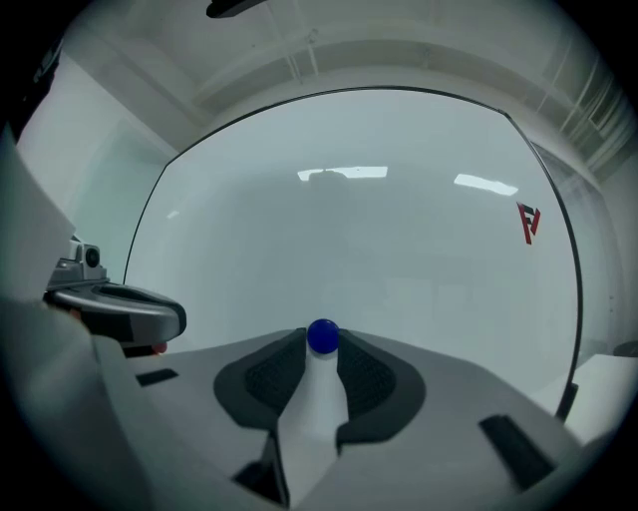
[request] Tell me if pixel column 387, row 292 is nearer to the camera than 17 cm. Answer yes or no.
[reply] Yes.
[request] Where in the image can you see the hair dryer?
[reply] No hair dryer visible.
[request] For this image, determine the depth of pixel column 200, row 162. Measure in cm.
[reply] ~29.5 cm.
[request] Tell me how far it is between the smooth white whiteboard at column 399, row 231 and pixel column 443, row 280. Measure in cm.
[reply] ~6.2 cm.
